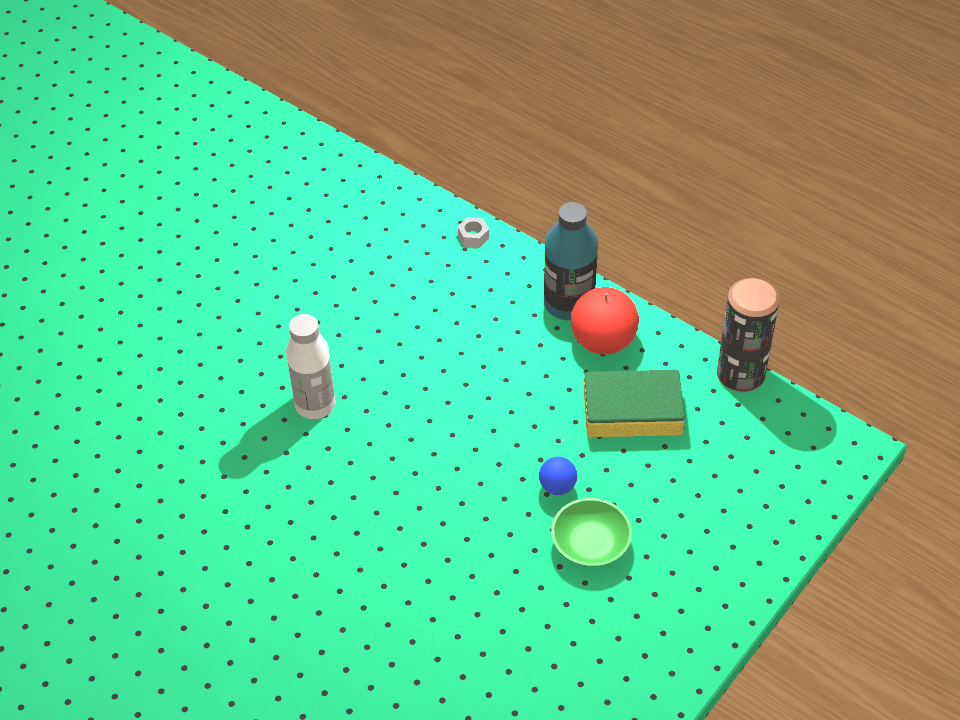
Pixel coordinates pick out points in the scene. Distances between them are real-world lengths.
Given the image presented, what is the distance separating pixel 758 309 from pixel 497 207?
1.408 m

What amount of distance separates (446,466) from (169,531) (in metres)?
0.294

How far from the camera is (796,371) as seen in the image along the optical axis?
112.43 inches

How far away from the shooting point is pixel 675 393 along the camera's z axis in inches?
70.99

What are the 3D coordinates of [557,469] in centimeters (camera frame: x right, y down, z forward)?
(7.9, 11.2, 173.4)

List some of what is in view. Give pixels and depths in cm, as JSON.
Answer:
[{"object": "ball", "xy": [558, 475], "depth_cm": 173.3}, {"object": "bowl", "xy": [591, 531], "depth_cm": 172.8}]

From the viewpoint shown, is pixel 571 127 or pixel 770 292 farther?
pixel 571 127

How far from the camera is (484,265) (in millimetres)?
1966

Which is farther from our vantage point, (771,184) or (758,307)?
(771,184)

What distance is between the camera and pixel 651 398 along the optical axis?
1.799 meters

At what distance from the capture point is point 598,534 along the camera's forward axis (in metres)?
1.725

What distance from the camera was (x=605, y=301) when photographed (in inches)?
72.32

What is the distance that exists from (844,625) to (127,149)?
1.268 metres

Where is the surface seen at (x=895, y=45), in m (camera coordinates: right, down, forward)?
(0.827, -0.626, 3.374)

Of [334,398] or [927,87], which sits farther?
[927,87]

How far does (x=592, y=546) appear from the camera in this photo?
5.631 feet

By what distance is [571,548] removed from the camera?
1715 millimetres

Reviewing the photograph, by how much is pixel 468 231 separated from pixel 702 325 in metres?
1.011
